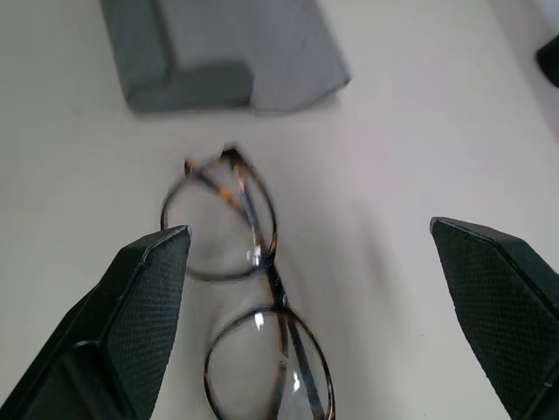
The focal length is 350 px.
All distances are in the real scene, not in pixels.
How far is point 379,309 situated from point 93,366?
0.150 meters

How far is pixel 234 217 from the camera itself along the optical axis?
16.1 centimetres

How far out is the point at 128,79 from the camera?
14.5cm

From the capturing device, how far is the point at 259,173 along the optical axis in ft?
0.579

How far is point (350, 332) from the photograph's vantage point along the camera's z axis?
16.9 centimetres

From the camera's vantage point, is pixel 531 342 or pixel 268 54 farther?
pixel 268 54

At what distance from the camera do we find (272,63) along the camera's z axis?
0.204 meters

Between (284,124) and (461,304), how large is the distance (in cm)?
13.9

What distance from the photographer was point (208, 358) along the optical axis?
0.138 metres

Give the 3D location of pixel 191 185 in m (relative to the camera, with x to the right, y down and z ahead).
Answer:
(-0.039, -0.012, 0.156)

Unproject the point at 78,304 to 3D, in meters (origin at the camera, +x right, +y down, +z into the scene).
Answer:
(-0.036, 0.017, 0.062)

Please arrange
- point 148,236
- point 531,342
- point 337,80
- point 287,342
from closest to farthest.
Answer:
point 531,342 < point 148,236 < point 287,342 < point 337,80

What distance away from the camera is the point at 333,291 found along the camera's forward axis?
173 millimetres

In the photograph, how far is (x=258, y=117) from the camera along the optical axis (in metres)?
0.190

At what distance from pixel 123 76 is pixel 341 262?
13.5 cm

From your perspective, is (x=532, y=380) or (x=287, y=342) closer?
(x=532, y=380)

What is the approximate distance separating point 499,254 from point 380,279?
0.389 feet
